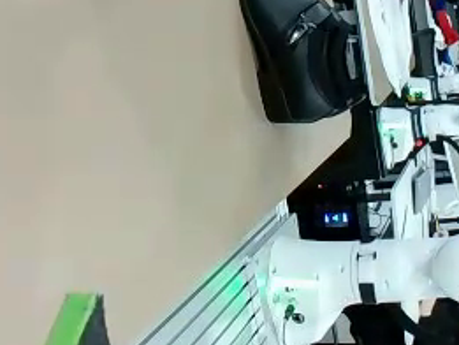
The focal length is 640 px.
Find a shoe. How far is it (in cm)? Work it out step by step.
Pixel: (298, 34)
Edge pixels: (247, 25), (329, 6)
Apparent size = sqrt((329 - 247)^2 + (25 - 6)^2) = 84 px
Actual size ≈ 10.4 cm
Distance from the camera = focal length * actual size / apparent size = 640 * 10.4 / 84 = 79.2 cm
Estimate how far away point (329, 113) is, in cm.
79.3
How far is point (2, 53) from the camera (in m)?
0.37
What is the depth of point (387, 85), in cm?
239.2
